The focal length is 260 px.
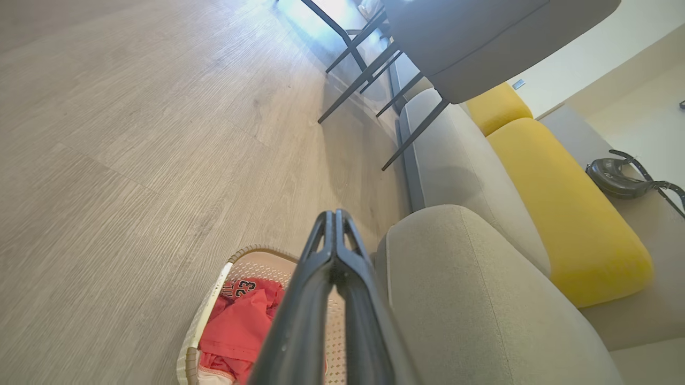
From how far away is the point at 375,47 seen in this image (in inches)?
81.49

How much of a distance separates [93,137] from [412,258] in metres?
0.72

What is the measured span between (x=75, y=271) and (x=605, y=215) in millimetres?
1831

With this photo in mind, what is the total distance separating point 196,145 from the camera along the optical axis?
2.068ft

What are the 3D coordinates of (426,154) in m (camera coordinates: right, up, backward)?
(0.411, 0.140, -1.257)

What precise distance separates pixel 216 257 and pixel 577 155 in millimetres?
2200

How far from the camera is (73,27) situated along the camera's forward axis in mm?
569

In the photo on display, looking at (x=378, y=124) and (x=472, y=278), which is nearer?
(x=472, y=278)

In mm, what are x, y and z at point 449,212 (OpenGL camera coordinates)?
(280, -73, -670)

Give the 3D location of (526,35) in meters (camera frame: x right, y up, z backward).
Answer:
(0.563, 0.453, -0.769)

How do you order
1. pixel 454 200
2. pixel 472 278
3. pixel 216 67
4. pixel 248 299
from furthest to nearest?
pixel 454 200 → pixel 216 67 → pixel 472 278 → pixel 248 299

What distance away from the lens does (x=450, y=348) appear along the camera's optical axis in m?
0.47

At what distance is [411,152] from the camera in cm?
137.4

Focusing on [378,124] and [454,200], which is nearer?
[454,200]

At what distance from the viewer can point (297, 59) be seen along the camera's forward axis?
4.070 ft

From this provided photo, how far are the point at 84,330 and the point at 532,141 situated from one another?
2.06m

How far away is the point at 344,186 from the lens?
3.137ft

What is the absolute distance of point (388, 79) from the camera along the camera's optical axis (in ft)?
7.03

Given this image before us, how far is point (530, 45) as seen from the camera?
0.80 meters

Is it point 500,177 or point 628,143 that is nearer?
point 500,177

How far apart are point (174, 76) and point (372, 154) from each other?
83.0 cm

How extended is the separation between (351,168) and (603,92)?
2.28 m

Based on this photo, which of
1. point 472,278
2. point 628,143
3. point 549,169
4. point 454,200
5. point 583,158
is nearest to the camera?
point 472,278
